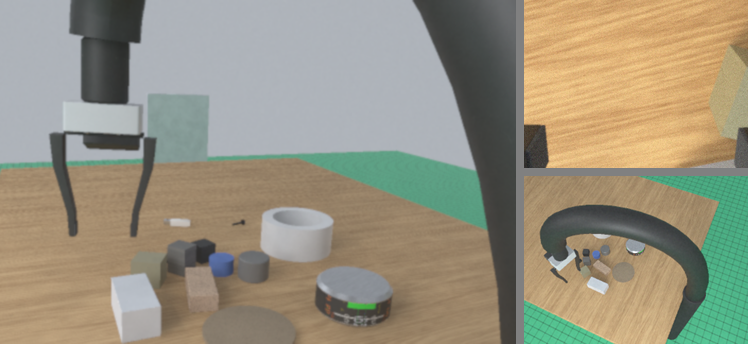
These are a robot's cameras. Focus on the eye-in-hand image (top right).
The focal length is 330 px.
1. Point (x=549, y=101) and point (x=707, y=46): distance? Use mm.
84 mm
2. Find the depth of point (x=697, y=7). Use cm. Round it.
15 cm
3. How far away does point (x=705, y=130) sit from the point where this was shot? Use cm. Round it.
17 cm
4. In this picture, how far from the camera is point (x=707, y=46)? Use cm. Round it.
16 cm
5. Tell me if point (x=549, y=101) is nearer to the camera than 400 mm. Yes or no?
yes
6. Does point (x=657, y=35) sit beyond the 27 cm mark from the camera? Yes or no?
no
